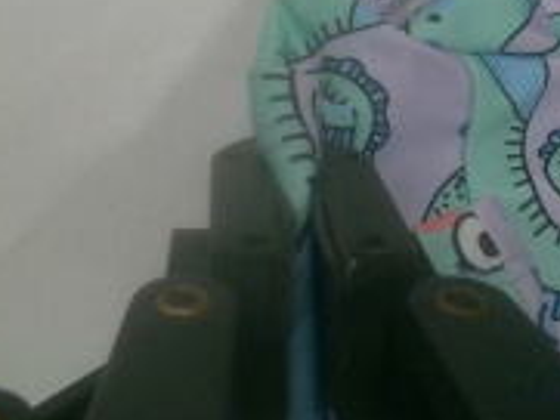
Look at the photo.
- Which one is farther, camera-wise: the spot at pixel (x=116, y=230) or the spot at pixel (x=215, y=347)?
- Probably the spot at pixel (x=116, y=230).
- I want to know how far the spot at pixel (x=116, y=230) is from the spot at pixel (x=190, y=403).
- Somewhere around 86 mm.
- The spot at pixel (x=536, y=230) nearer to the lens than the spot at pixel (x=252, y=307)? Answer yes or no.
- no
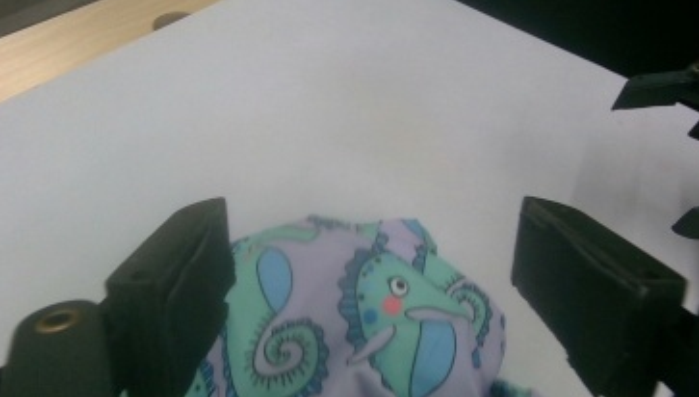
- Which one is farther, camera-wise: the spot at pixel (x=503, y=76) or the spot at pixel (x=326, y=143)?
- Probably the spot at pixel (x=503, y=76).
- I want to know how far the spot at pixel (x=378, y=31) is from the spot at pixel (x=503, y=76).
- Somewhere around 134 mm.
- The spot at pixel (x=135, y=384) nearer to the lens than the spot at pixel (x=268, y=185)? Answer yes or no.
- yes
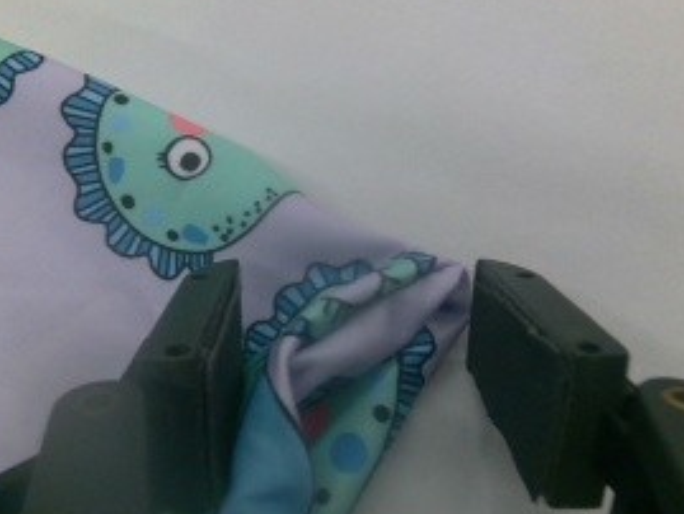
- Which one is farther, camera-wise: the spot at pixel (x=166, y=416) or the spot at pixel (x=77, y=296)?
- Probably the spot at pixel (x=77, y=296).
- I want to know how far the spot at pixel (x=166, y=416) is from the spot at pixel (x=301, y=215).
- Somewhere around 49 mm.
- The spot at pixel (x=176, y=232) nearer to the lens than the spot at pixel (x=519, y=41)? Answer yes or no.
- yes
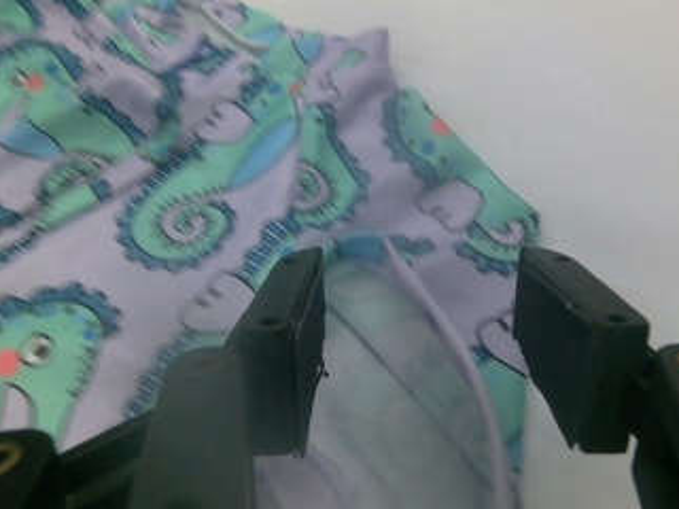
- I want to know how far the turned-up hem seen at (x=429, y=319) is from the spot at pixel (x=221, y=321).
- Somewhere around 65 mm.
- The spot at pixel (x=166, y=115) nearer to the lens than the spot at pixel (x=71, y=423)? Answer yes or no.
- no
